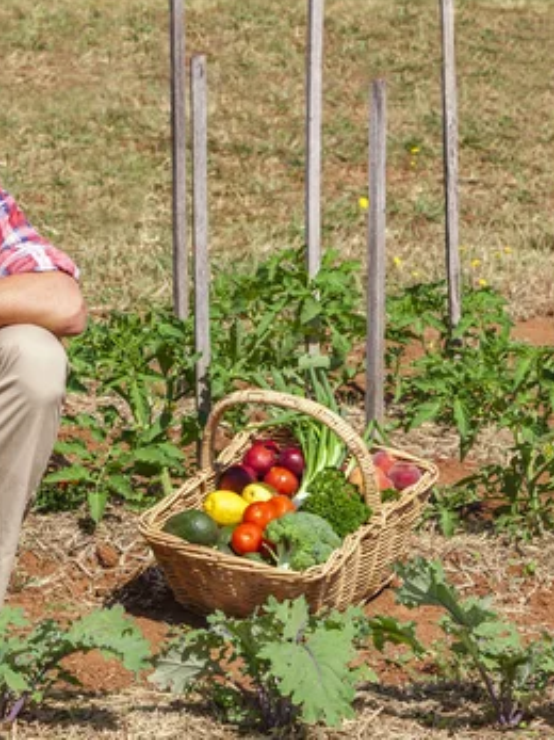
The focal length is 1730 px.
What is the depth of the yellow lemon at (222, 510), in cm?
395.7
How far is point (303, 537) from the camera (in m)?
3.758
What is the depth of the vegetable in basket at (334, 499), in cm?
392.6
